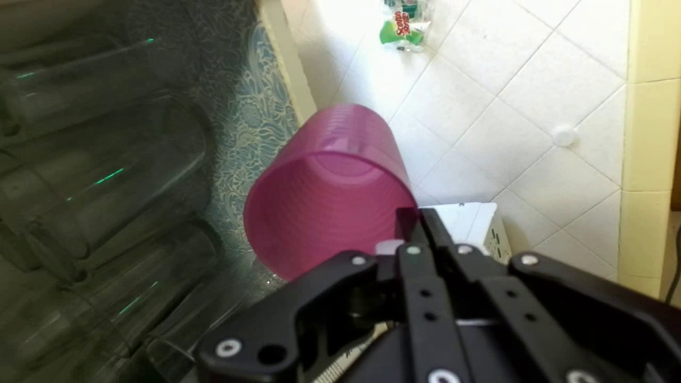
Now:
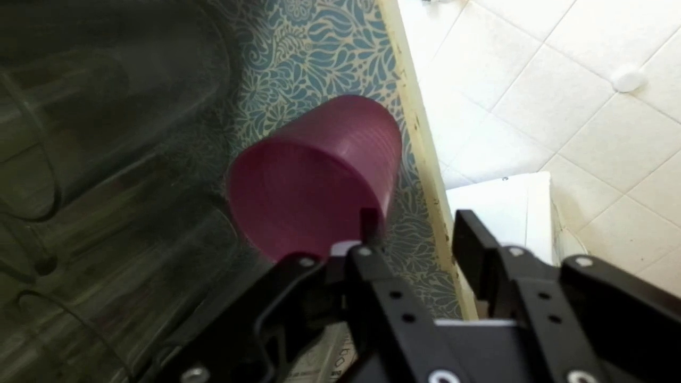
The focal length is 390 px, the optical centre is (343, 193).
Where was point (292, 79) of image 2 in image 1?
[250, 158]
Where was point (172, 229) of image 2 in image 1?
[166, 246]
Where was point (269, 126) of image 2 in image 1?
[236, 183]
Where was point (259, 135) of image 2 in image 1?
[230, 187]
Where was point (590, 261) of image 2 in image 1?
on the gripper
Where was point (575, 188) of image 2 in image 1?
[521, 219]
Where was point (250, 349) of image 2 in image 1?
on the gripper
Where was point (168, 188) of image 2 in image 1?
[165, 218]
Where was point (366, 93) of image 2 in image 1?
hidden
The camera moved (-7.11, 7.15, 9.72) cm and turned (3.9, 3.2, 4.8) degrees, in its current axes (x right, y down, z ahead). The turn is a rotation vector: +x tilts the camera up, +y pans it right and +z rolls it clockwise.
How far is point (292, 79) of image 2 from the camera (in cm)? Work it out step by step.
In image 1: (250, 158)
Lens distortion: small
With the camera's turn undone = (250, 158) rotated by (-3.9, -3.2, -4.8) degrees = (225, 193)
Disparity in y = 193 − 79 = 114 px
Pixels from centre = 193 − 193 = 0 px
Depth = (focal length × move down − pixels from centre × move ahead) ÷ disparity = (390 × 7.15 − 0 × 9.72) ÷ 114 = (2788.5 − 0) ÷ 114 = 2788.5 ÷ 114 = 24.5 cm
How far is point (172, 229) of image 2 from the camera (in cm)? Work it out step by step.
In image 1: (166, 246)
Lens distortion: small
With the camera's turn undone = (166, 246) rotated by (-3.9, -3.2, -4.8) degrees = (143, 291)
Disparity in y = 291 − 229 = 62 px
Pixels from centre = 291 − 193 = 98 px
Depth = (focal length × move down − pixels from centre × move ahead) ÷ disparity = (390 × 7.15 − 98 × 9.72) ÷ 62 = (2788.5 − 952.56) ÷ 62 = 1835.94 ÷ 62 = 29.6 cm
